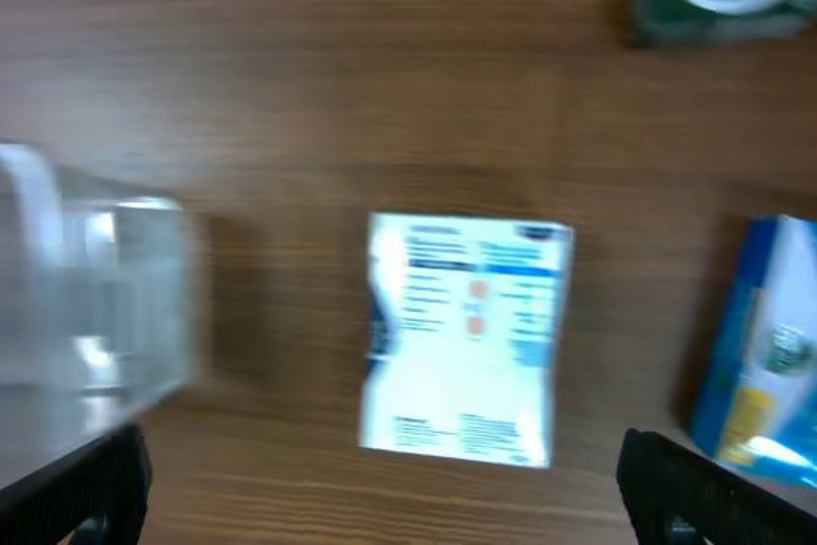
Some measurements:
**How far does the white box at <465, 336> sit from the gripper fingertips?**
119 millimeters

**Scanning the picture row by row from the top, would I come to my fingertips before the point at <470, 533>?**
yes

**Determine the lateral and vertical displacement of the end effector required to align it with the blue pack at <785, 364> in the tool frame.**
right: 163 millimeters and down: 50 millimeters

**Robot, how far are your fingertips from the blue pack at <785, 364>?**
198 millimeters

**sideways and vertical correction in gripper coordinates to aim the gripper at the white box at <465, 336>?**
right: 29 millimeters and down: 42 millimeters

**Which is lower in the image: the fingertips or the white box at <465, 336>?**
the fingertips

